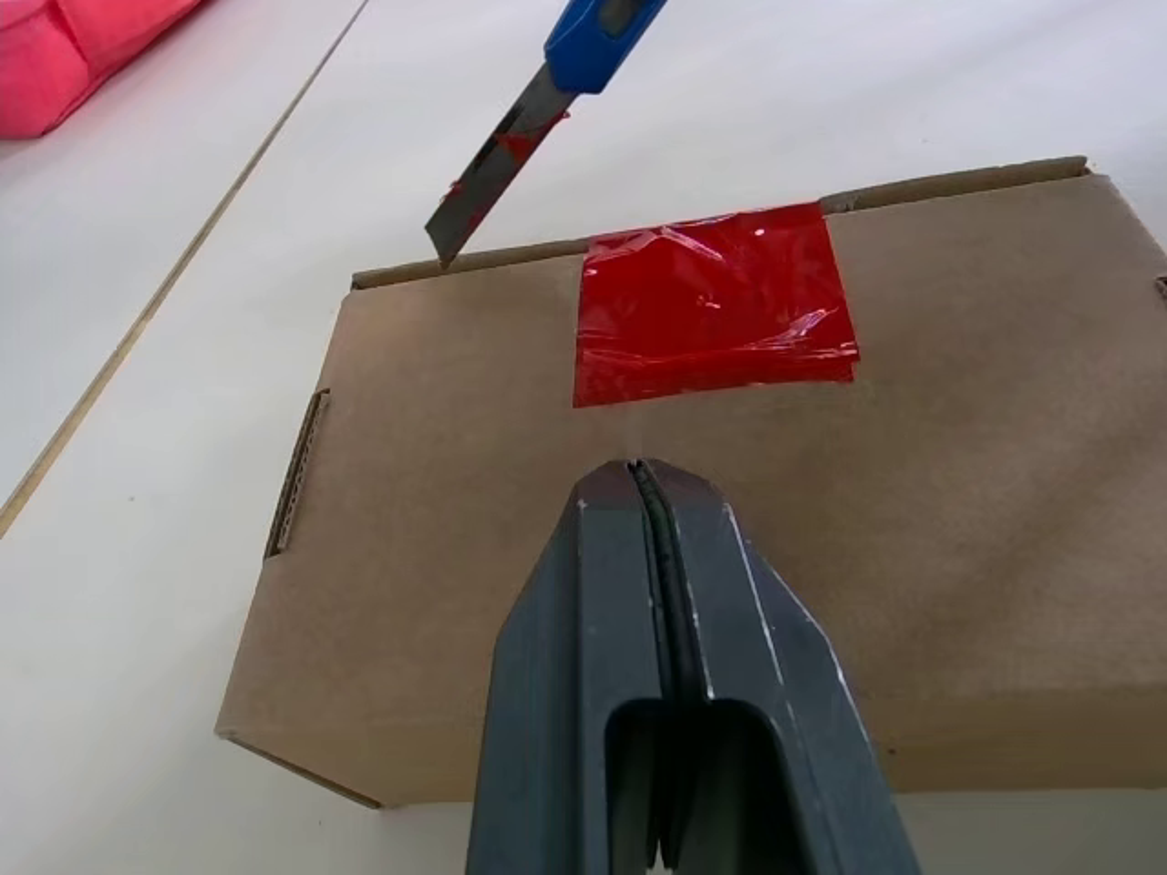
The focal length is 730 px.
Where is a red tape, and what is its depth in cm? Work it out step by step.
Position in the image: (722, 301)
Endpoints: (579, 316), (842, 290)
Span in the image = √((842 − 579)² + (316 − 290)²) = 264 px
Actual span ≈ 4.5 cm
Distance from the camera = focal length × actual span ÷ span in the image = 730 × 4.5 ÷ 264 = 12.4 cm
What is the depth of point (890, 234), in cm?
12.4
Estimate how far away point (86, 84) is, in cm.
43.8
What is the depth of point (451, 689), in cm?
9.2
